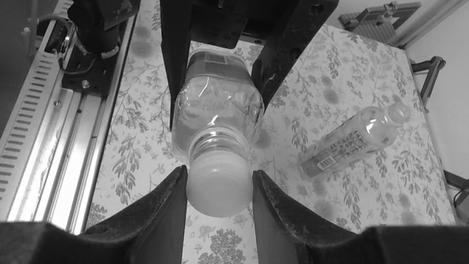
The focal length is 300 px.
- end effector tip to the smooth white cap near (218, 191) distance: 0.012 m
